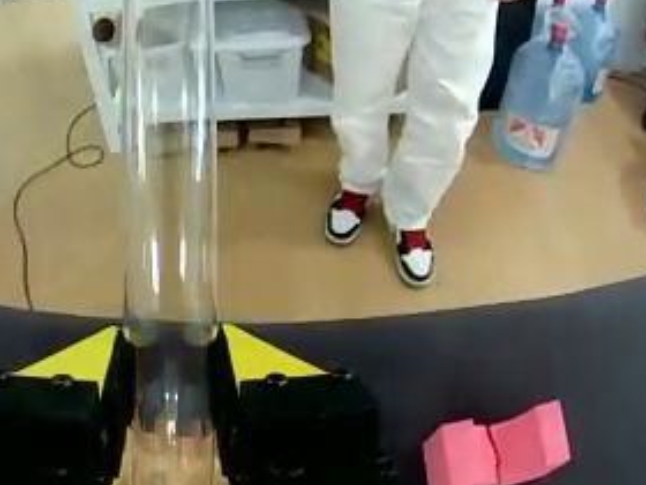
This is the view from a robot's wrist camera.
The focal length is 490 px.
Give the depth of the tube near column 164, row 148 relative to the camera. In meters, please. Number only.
0.10
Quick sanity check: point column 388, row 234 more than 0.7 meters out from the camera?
Yes.
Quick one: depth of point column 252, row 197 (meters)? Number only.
1.48
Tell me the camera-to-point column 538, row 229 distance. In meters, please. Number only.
1.46
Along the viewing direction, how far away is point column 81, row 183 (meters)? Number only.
1.48
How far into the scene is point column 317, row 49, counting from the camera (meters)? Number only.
1.51
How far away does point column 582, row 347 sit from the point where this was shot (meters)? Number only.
0.34
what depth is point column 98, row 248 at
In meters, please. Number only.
1.33
